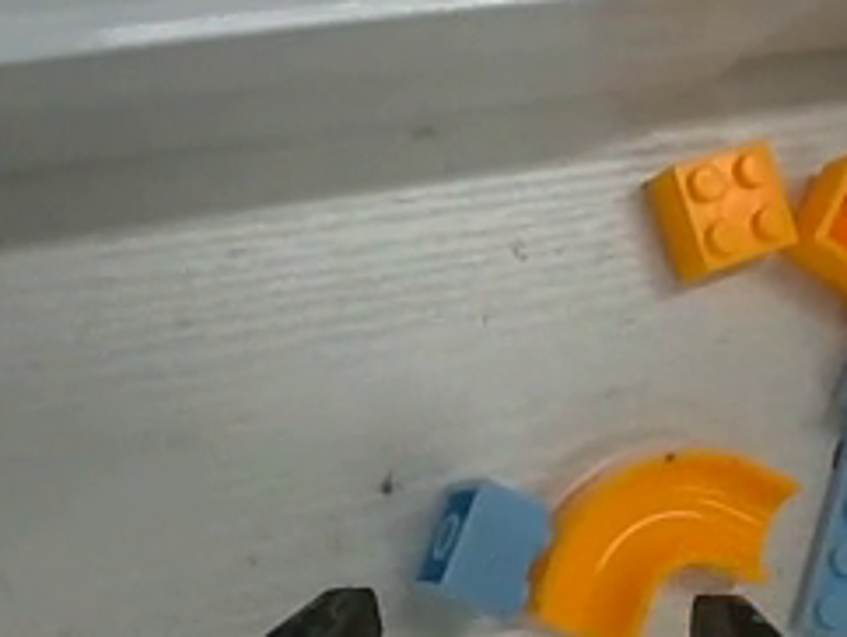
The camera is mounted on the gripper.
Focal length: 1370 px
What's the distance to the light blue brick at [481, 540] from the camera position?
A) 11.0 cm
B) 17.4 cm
B

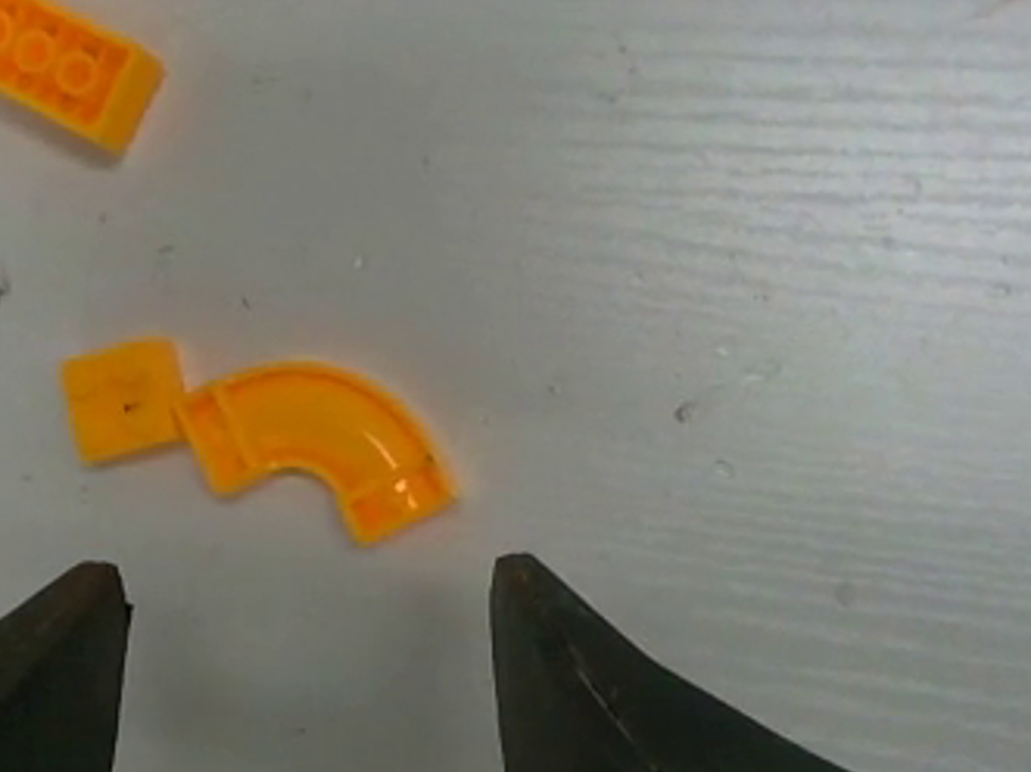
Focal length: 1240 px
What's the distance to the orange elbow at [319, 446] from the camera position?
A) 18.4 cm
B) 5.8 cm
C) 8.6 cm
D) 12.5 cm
A

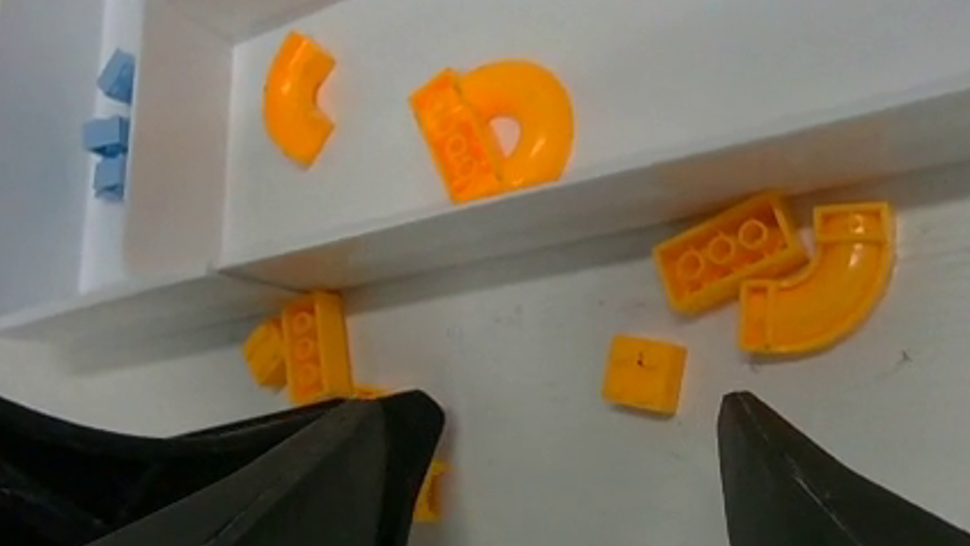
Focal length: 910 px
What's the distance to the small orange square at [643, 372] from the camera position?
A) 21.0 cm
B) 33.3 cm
A

